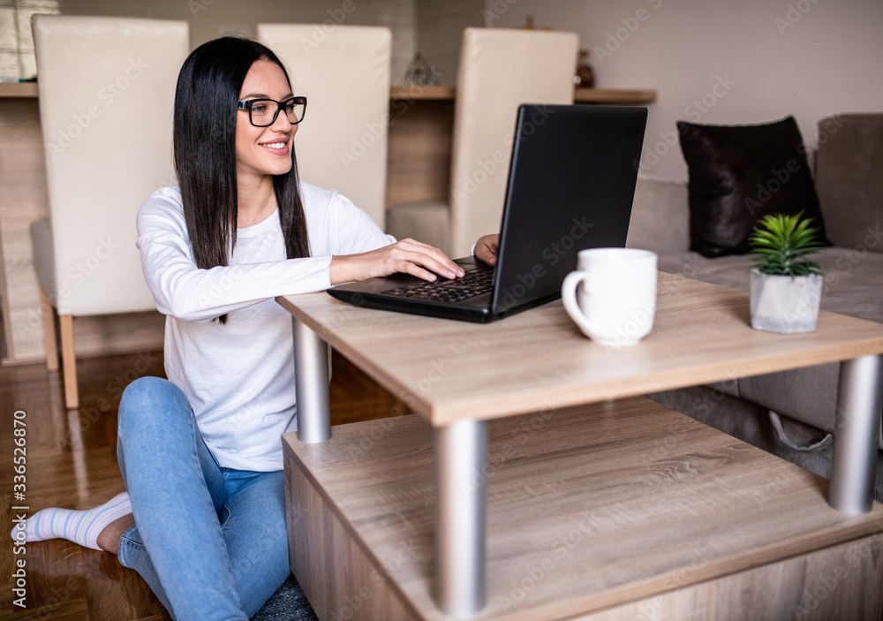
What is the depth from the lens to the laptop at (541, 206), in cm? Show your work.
Edge pixels: (330, 292), (645, 108)
True span across the view ≈ 38.1 cm
Span in pixels = √((645 - 330)² + (292 - 108)²) = 365 px
Focal length ≈ 770 px
Distance from the camera = focal length · true span / span in pixels = 770 · 38.1 / 365 = 80.4 cm
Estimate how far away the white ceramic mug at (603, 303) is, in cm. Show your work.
Edge pixels: (609, 248), (609, 345)
True span across the view ≈ 8.6 cm
Span in pixels = 345 - 248 = 97 px
Distance from the camera = focal length · true span / span in pixels = 770 · 8.6 / 97 = 68.3 cm
